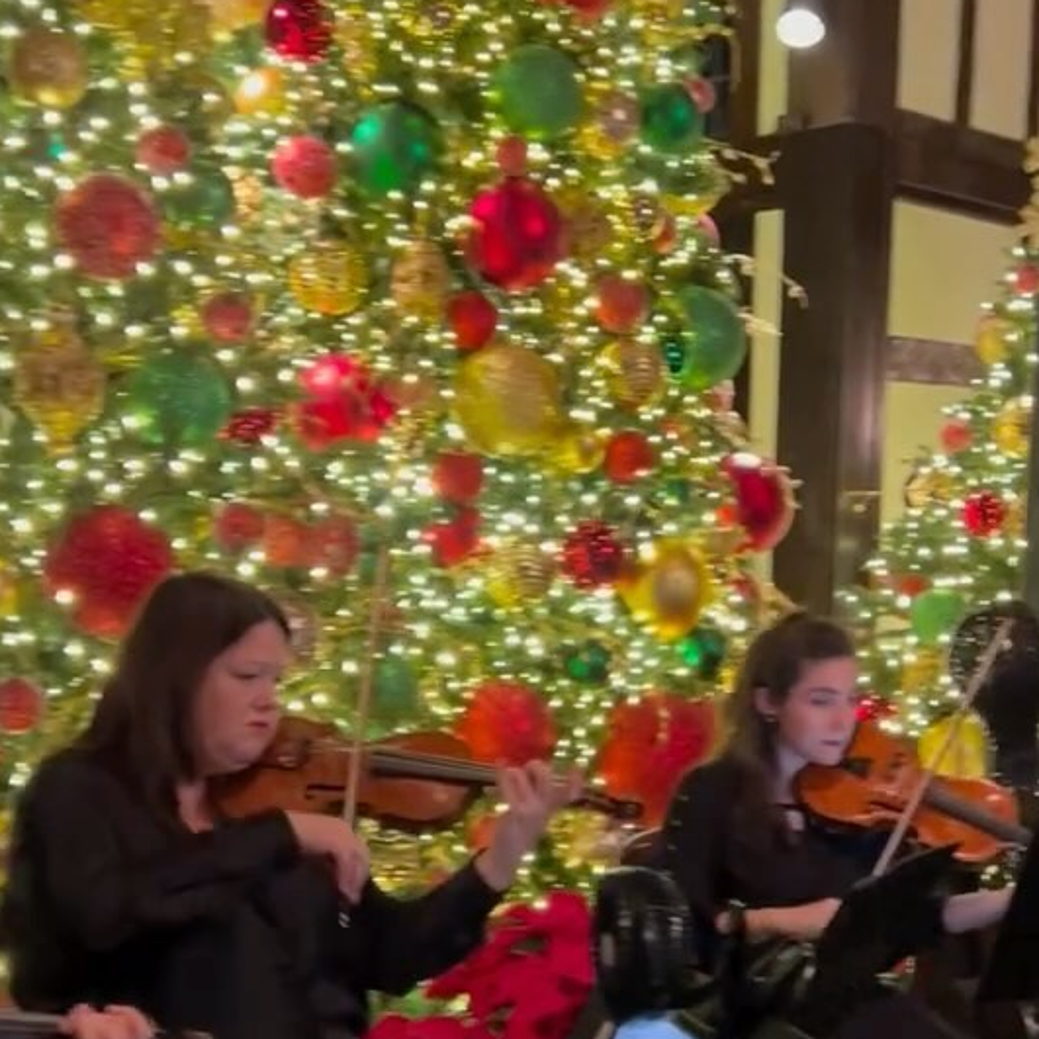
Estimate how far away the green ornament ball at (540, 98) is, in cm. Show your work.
Endpoints: (540, 45), (540, 138)
Real span ≈ 19.9 cm
Span in the image = 138 − 45 = 93 px
Focal length ≈ 2120 px
Depth = focal length × real span ÷ span in the image = 2120 × 19.9 ÷ 93 = 453.6 cm
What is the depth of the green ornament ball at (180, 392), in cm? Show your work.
Endpoints: (129, 397), (233, 397)
Real span ≈ 20.8 cm
Span in the image = 233 − 129 = 104 px
Depth = focal length × real span ÷ span in the image = 2120 × 20.8 ÷ 104 = 424.0 cm
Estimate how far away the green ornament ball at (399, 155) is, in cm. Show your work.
Endpoints: (395, 102), (395, 195)
Real span ≈ 19.7 cm
Span in the image = 195 − 102 = 93 px
Depth = focal length × real span ÷ span in the image = 2120 × 19.7 ÷ 93 = 449.1 cm
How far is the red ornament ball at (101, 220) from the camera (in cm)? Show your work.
Endpoints: (107, 174), (107, 279)
Real span ≈ 20.4 cm
Span in the image = 279 − 174 = 105 px
Depth = focal length × real span ÷ span in the image = 2120 × 20.4 ÷ 105 = 411.9 cm
